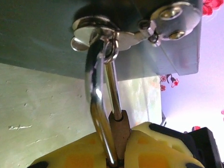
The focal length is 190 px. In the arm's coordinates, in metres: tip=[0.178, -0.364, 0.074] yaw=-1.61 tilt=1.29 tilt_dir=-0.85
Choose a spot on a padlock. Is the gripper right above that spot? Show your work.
Padlock: pixel (120, 126)
Spot straight below the gripper: (25, 126)
Error right in the picture ≈ -0.008 m, after correcting for the viewing angle (in raw pixels, the point is right of the landing spot)
Error up in the picture ≈ 0.004 m
Picture right, in the arm's axes = (cos(yaw), sin(yaw)) = (cos(-1.61), sin(-1.61)) = (-0.039, -0.999)
Picture up, in the arm's axes = (-sin(yaw), cos(yaw)) = (0.999, -0.039)
Move = error right × picture right + error up × picture up = -0.008 × (-0.039, -0.999) + 0.004 × (0.999, -0.039) = (0.004, 0.008) m
Goal = tip + move = (0.178, -0.364) + (0.004, 0.008) = (0.182, -0.356) m
Length of the move = √(0.004² + 0.008²) = 0.009 m
Lined up (within 0.02 m)? 0.009 < 0.02, so yes
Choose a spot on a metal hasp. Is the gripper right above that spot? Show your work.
Metal hasp: pixel (103, 29)
Spot straight below the gripper: (25, 126)
Error right in the picture ≈ -0.042 m, after correcting for the viewing angle (in raw pixels, the point is right of the landing spot)
Error up in the picture ≈ 0.035 m
Picture right, in the arm's axes = (cos(yaw), sin(yaw)) = (cos(-1.61), sin(-1.61)) = (-0.039, -0.999)
Picture up, in the arm's axes = (-sin(yaw), cos(yaw)) = (0.999, -0.039)
Move = error right × picture right + error up × picture up = -0.042 × (-0.039, -0.999) + 0.035 × (0.999, -0.039) = (0.037, 0.041) m
Goal = tip + move = (0.178, -0.364) + (0.037, 0.041) = (0.215, -0.323) m
Length of the move = √(0.037² + 0.041²) = 0.055 m
Lined up (within 0.02 m)? 0.055 ≥ 0.02, so no
